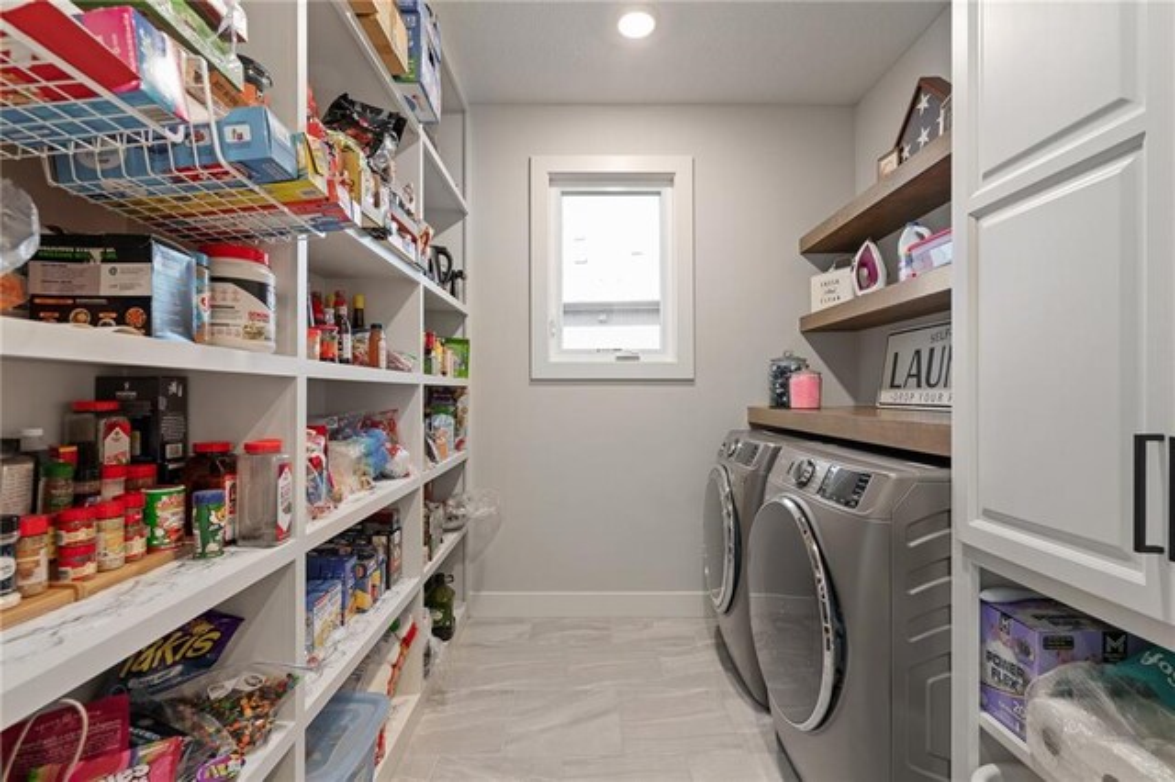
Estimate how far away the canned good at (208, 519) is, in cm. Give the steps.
Opposite edges: (209, 489), (208, 558)
Real span ~ 11.1 cm
Span in the image = sqrt((209 - 208)**2 + (558 - 489)**2) = 69 px
Focal length ~ 540 px
Depth = focal length * real span / span in the image = 540 * 11.1 / 69 = 86.9 cm
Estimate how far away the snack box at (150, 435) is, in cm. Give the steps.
Opposite edges: (161, 375), (162, 483)
Real span ~ 18.0 cm
Span in the image = sqrt((162 - 161)**2 + (483 - 375)**2) = 108 px
Depth = focal length * real span / span in the image = 540 * 18.0 / 108 = 90.0 cm
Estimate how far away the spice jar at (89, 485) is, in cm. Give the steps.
Opposite edges: (80, 466), (80, 505)
Real span ~ 5.6 cm
Span in the image = 505 - 466 = 39 px
Depth = focal length * real span / span in the image = 540 * 5.6 / 39 = 77.5 cm
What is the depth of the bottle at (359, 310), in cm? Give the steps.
Opposite edges: (357, 293), (358, 330)
Real span ~ 11.5 cm
Span in the image = sqrt((358 - 357)**2 + (330 - 293)**2) = 37 px
Depth = focal length * real span / span in the image = 540 * 11.5 / 37 = 167.8 cm
